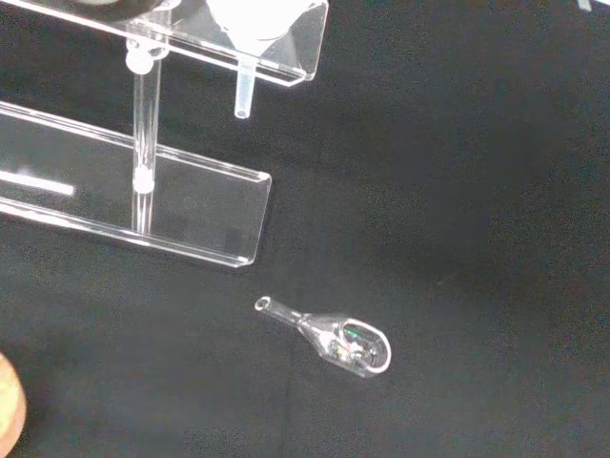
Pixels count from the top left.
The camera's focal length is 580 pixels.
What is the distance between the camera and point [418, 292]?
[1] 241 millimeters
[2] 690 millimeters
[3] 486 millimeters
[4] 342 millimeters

3

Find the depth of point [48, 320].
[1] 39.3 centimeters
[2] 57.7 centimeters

1

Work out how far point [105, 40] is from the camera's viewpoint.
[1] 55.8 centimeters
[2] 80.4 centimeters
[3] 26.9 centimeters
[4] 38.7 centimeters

1

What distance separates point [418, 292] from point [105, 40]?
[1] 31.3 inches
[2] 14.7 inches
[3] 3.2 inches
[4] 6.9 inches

2

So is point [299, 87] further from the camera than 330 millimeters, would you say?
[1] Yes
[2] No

1

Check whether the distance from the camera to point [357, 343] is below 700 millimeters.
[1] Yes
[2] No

1

